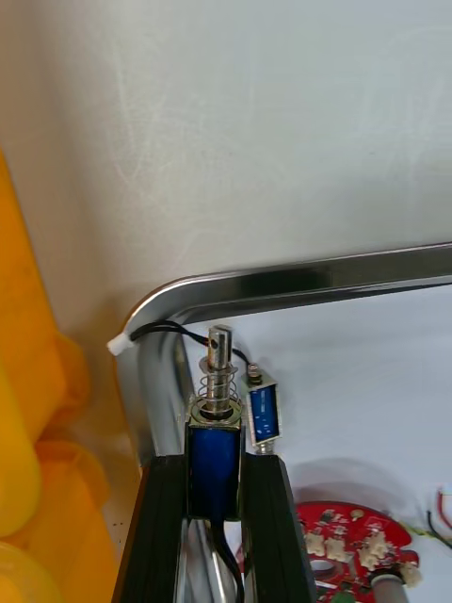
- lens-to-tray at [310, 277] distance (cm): 13.5
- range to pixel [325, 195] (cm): 15.6
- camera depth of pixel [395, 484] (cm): 19.0
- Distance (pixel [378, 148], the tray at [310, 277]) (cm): 6.4
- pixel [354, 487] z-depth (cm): 19.2
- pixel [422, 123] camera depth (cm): 14.8
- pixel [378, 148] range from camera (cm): 15.1
